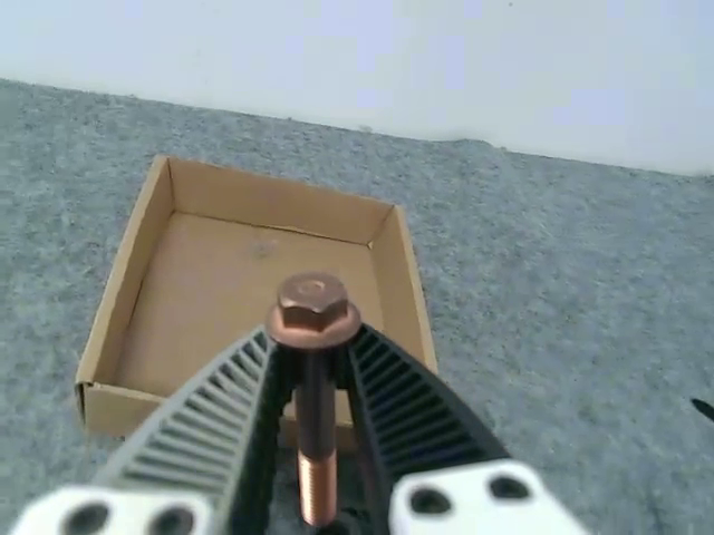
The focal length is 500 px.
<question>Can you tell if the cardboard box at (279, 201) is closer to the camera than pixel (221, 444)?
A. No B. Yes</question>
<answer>A</answer>
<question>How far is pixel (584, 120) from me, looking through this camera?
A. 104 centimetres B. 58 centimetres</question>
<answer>B</answer>
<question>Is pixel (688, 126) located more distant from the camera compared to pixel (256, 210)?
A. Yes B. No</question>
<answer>A</answer>
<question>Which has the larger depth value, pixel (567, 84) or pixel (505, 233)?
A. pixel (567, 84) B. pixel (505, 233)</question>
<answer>A</answer>
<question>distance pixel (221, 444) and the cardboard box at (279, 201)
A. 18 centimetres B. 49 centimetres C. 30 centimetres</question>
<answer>C</answer>
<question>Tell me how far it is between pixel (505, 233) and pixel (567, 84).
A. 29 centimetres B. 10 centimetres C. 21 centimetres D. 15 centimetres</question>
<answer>C</answer>
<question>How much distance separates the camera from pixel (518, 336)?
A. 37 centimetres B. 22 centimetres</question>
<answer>A</answer>
